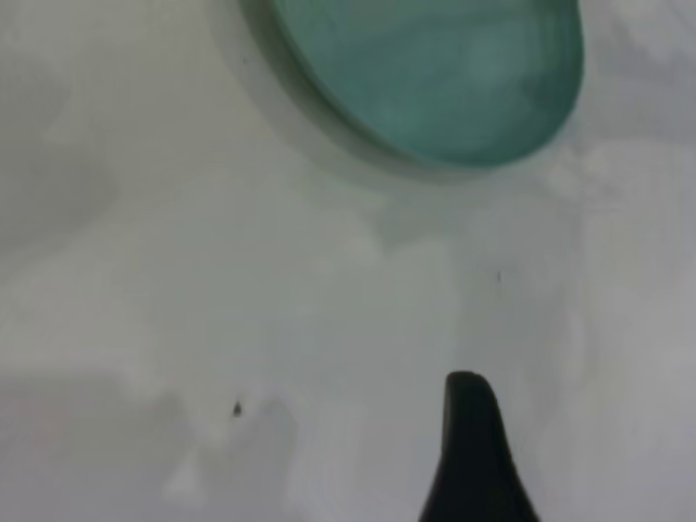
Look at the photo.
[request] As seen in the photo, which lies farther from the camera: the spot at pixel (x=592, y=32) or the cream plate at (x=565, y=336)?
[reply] no cream plate visible
[request] In this picture, how far from the camera is the spot at pixel (x=133, y=297) (centimetres)?
[reply] 25.6 cm
[request] What depth would a depth sensor at the camera report for the spot at pixel (x=186, y=72) (centimetres)?
[reply] 28.6 cm
[request] Tell me the distance from the viewpoint to the green plate at (x=435, y=76). Use centimetres.
[reply] 35.1 cm
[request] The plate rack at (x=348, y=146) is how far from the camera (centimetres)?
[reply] plate rack not found
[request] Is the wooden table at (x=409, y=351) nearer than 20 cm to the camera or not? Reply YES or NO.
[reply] not in the image
